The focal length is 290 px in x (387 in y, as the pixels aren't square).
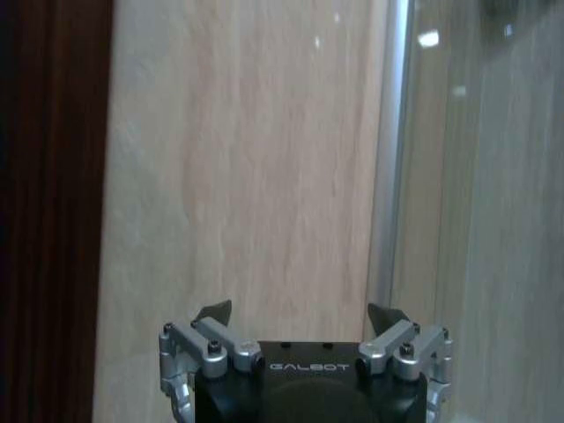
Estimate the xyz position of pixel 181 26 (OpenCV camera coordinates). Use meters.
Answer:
(-0.111, -0.148, 0.300)

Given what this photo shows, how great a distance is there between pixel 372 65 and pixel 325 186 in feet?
0.722

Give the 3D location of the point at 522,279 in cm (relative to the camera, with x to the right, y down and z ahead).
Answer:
(86.9, 18.0, 105.9)

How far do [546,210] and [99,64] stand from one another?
4.440ft

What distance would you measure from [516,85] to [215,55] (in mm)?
1293

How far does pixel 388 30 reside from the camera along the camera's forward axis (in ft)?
1.934

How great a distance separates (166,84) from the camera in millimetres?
294

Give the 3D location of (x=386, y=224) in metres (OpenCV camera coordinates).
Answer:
(0.199, 0.014, 0.573)

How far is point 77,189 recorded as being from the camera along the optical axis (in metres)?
0.240

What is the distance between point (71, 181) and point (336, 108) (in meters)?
0.381

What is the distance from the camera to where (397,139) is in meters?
0.572

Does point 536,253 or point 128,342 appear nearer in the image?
point 128,342

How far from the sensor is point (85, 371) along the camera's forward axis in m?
0.256

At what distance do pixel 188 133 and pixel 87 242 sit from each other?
0.126 m

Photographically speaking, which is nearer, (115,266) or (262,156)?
(115,266)

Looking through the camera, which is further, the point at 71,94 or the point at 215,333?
the point at 71,94

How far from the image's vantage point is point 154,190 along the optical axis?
29.5 centimetres

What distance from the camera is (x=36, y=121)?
0.225 meters

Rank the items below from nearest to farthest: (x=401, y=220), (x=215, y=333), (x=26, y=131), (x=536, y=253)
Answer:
(x=215, y=333) → (x=26, y=131) → (x=401, y=220) → (x=536, y=253)

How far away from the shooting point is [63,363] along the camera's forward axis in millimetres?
246

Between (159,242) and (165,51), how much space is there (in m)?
0.147

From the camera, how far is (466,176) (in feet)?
3.598

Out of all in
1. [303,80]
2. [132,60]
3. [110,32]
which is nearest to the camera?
[110,32]
